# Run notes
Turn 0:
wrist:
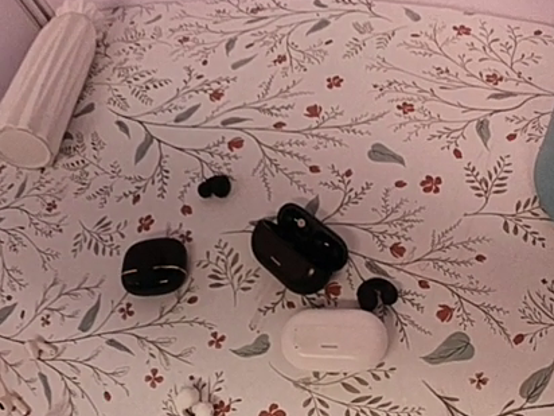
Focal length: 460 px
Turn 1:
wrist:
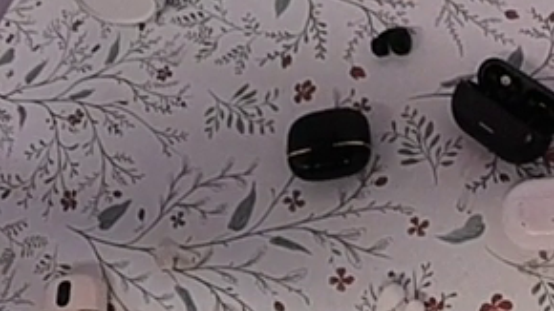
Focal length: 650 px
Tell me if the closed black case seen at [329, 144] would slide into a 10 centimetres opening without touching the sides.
yep
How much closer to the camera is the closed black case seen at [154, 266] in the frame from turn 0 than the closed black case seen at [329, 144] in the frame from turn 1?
6.0 centimetres
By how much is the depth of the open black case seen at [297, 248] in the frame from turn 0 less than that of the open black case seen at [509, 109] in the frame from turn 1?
5.9 centimetres
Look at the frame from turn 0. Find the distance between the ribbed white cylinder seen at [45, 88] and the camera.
roughly 43.6 centimetres
